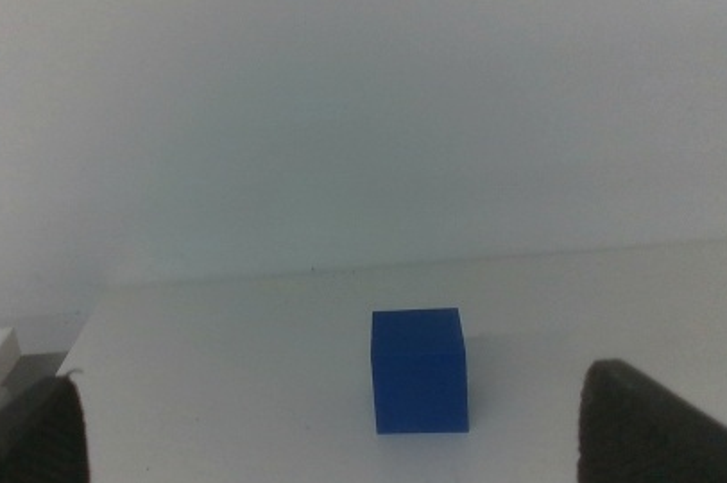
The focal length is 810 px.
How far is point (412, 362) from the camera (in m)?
0.430
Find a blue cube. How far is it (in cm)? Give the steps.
Location: (416, 338)
Endpoints: (416, 310), (422, 431)
Size in pixels = √((422 − 416)² + (431 − 310)²) = 121 px
Real size ≈ 6.7 cm
Distance from the camera = focal length × real size / size in pixels = 810 × 6.7 / 121 = 44.9 cm
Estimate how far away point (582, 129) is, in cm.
59.7
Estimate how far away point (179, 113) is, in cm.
60.5
